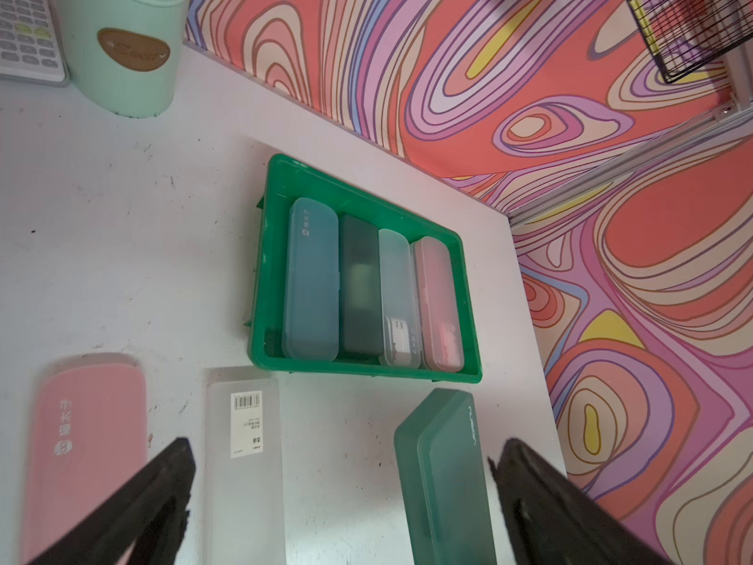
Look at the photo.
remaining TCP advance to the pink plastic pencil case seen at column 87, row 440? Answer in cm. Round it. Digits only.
11
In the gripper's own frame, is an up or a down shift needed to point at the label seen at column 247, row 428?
down
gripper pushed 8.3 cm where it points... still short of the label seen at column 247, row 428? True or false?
true
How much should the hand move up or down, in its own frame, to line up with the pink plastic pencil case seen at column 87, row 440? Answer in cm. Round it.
down: 14
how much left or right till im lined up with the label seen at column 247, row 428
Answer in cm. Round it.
left: 10
